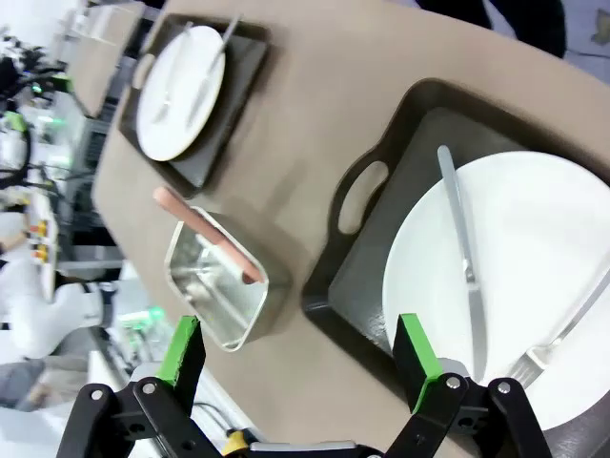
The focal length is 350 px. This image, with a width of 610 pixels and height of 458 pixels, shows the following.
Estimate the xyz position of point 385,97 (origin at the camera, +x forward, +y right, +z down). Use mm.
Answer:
(355, 88, -151)

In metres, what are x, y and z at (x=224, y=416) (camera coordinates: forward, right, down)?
(0.696, -0.185, 0.411)

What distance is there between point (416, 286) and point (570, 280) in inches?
5.72

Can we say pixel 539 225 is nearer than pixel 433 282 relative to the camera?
Yes

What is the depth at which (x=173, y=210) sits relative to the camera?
1.087 ft

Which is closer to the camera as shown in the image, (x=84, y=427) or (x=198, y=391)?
(x=84, y=427)

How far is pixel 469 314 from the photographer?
286 mm

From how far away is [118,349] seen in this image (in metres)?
0.952

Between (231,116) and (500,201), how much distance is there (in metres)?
0.387

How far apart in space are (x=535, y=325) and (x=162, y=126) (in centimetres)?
64.8

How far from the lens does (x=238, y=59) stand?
49.0 cm

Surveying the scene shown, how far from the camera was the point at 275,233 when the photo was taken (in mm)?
436

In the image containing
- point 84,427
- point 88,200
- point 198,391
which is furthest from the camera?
point 88,200

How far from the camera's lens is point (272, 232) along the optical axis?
0.440 metres

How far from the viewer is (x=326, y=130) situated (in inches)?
15.64

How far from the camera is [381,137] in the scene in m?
0.327

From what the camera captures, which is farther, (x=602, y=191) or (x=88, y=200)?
(x=88, y=200)

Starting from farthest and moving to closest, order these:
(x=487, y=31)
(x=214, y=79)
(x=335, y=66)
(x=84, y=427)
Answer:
(x=214, y=79) > (x=335, y=66) > (x=487, y=31) > (x=84, y=427)

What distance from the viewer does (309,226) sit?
16.03 inches

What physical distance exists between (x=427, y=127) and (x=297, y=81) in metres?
0.190

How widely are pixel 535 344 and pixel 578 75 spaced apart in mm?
260

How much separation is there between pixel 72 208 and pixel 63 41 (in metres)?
2.439

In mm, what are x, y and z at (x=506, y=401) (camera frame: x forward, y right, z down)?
(91, 66, 54)
